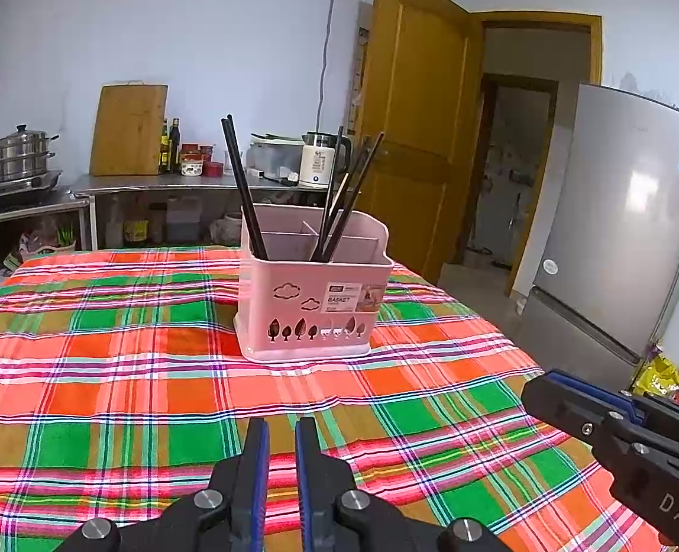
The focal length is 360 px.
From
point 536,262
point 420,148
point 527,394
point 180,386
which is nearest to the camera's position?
point 527,394

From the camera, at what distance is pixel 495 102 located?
318.0 cm

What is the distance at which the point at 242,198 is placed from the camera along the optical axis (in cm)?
29.9

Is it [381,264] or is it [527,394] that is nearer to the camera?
[527,394]

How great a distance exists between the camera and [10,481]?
14.5 centimetres

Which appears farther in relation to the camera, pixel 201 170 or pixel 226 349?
pixel 201 170

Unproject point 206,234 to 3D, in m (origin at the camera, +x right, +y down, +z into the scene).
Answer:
(-0.636, -0.214, 1.675)

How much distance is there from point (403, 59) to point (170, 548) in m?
1.98

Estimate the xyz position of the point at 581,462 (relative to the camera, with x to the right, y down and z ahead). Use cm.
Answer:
(26.4, 17.6, 28.2)

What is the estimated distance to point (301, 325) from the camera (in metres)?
0.37

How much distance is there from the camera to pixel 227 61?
1.52 m

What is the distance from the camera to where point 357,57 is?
1.83 m

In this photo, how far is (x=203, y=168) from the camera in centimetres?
155.8

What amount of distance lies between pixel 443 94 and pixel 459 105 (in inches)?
6.10

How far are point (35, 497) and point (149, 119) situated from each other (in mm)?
1651

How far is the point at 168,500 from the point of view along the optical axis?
0.18 meters

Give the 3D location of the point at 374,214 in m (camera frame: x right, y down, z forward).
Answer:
(0.186, -0.321, 1.877)

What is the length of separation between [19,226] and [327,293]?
1.38m

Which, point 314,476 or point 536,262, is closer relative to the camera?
point 314,476

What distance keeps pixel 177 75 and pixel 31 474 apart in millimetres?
1766

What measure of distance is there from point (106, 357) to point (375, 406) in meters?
0.27

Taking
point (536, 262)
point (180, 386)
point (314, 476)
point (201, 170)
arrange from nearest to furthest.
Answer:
point (314, 476), point (180, 386), point (201, 170), point (536, 262)

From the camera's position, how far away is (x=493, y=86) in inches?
121.98
